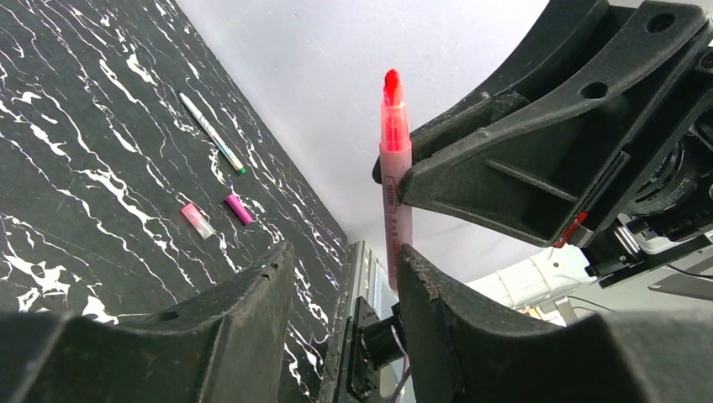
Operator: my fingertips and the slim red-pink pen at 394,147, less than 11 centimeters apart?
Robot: Yes
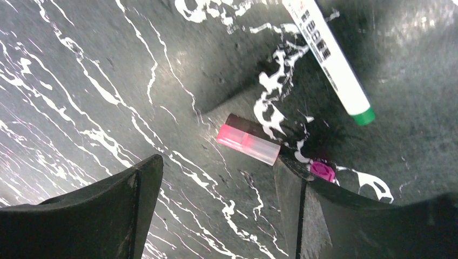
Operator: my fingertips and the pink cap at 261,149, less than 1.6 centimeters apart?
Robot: No
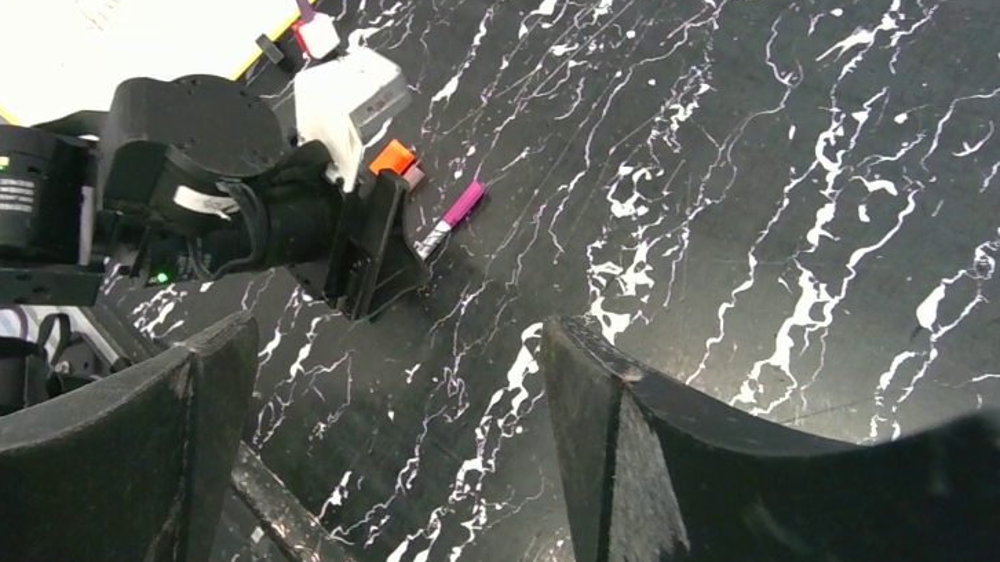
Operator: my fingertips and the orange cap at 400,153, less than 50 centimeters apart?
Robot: Yes
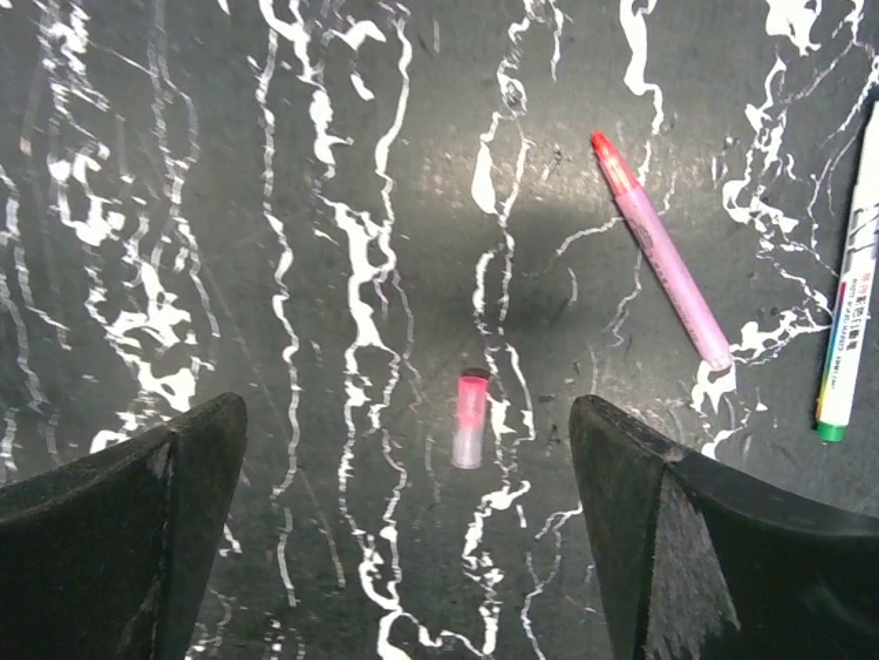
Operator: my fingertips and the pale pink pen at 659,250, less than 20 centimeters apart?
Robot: Yes
